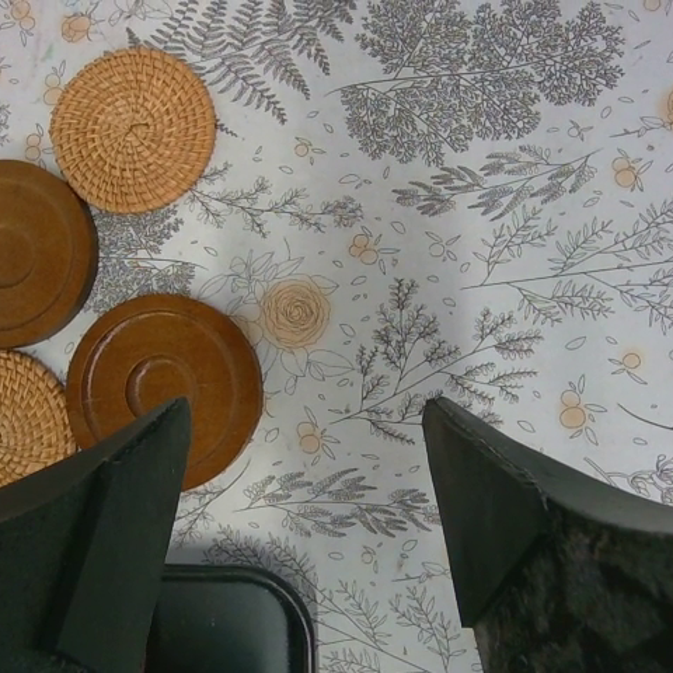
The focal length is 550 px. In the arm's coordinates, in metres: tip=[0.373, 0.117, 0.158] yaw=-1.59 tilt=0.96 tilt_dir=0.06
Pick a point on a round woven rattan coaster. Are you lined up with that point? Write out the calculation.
Round woven rattan coaster: pixel (133, 125)
Spot straight below the gripper: (341, 401)
Gap right in the image ≈ -0.118 m
Gap up in the image ≈ 0.159 m
Image right, in the arm's axes = (cos(yaw), sin(yaw)) = (cos(-1.59), sin(-1.59)) = (-0.019, -1.000)
Image up, in the arm's axes = (-sin(yaw), cos(yaw)) = (1.000, -0.019)
Move = gap right · image right + gap up · image up = -0.118 · (-0.019, -1.000) + 0.159 · (1.000, -0.019) = (0.161, 0.115) m
Goal = tip + move = (0.373, 0.117) + (0.161, 0.115) = (0.534, 0.232) m
Distance to move = √(0.161² + 0.115²) = 0.198 m
Lined up (within 0.02 m)? 0.198 ≥ 0.02, so no
